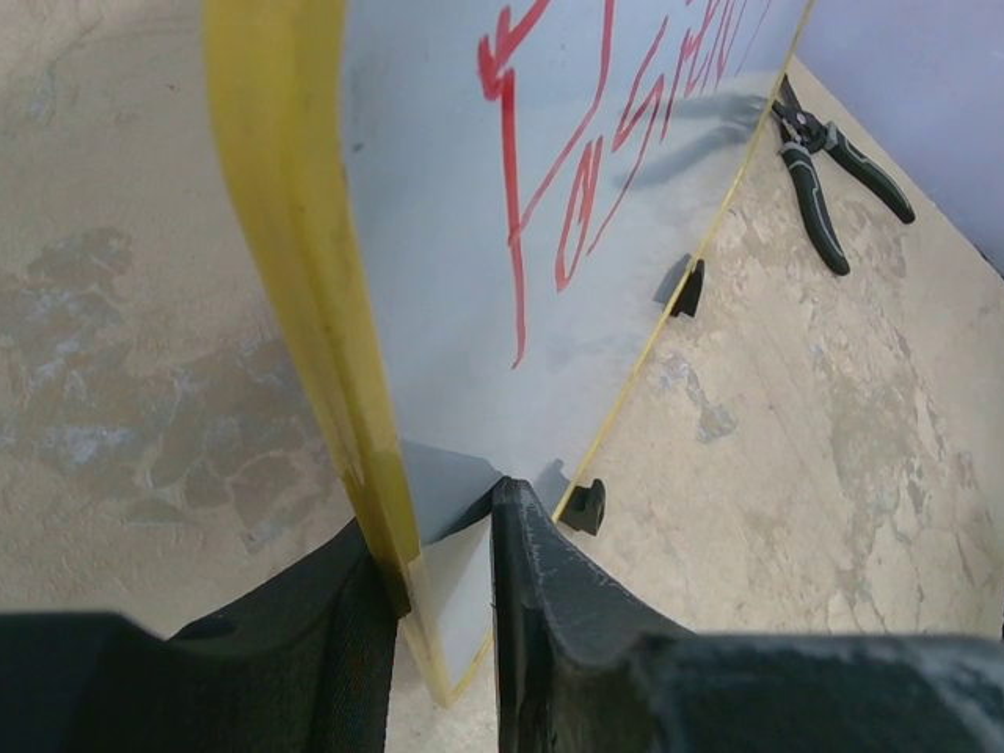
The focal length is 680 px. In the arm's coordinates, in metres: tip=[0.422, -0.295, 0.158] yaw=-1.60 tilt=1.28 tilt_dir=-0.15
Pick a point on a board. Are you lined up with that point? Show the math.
Board: pixel (485, 149)
Where the gripper would land, going straight down: (457, 492)
Error right in the picture ≈ -0.019 m, after correcting for the viewing angle (in raw pixels, the point is right of the landing spot)
Error up in the picture ≈ 0.038 m
Picture right, in the arm's axes = (cos(yaw), sin(yaw)) = (cos(-1.60), sin(-1.60)) = (-0.029, -1.000)
Picture up, in the arm's axes = (-sin(yaw), cos(yaw)) = (1.000, -0.029)
Move = error right · picture right + error up · picture up = -0.019 · (-0.029, -1.000) + 0.038 · (1.000, -0.029) = (0.039, 0.018) m
New position = tip + move = (0.422, -0.295) + (0.039, 0.018) = (0.461, -0.277) m
Length of the move = √(0.039² + 0.018²) = 0.043 m
Lined up (within 0.02 m)? 0.043 ≥ 0.02, so no
